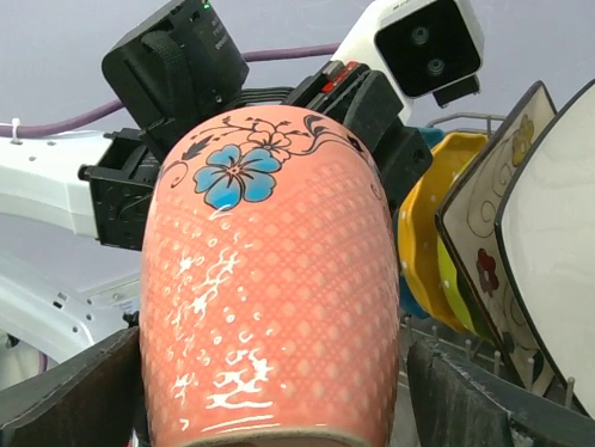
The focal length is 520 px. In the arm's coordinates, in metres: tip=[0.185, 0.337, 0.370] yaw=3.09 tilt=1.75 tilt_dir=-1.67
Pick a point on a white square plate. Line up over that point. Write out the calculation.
White square plate: at (576, 239)
Spot straight below the gripper: below the image
Offset right in the image ≈ 0.199 m
Offset up in the image ≈ 0.238 m
Image right, in the arm's axes = (cos(yaw), sin(yaw)) = (cos(3.09), sin(3.09)) = (-0.999, 0.052)
Image up, in the arm's axes = (-sin(yaw), cos(yaw)) = (-0.052, -0.999)
Move = offset right × image right + offset up × image up = 0.199 × (-0.999, 0.052) + 0.238 × (-0.052, -0.999) = (-0.211, -0.227) m
Target = tip + move = (0.185, 0.337) + (-0.211, -0.227) = (-0.026, 0.110) m
Distance to move = √((-0.211)² + (-0.227)²) = 0.310 m
Lined up before moving (within 0.02 m)? 0.310 ≥ 0.02, so no
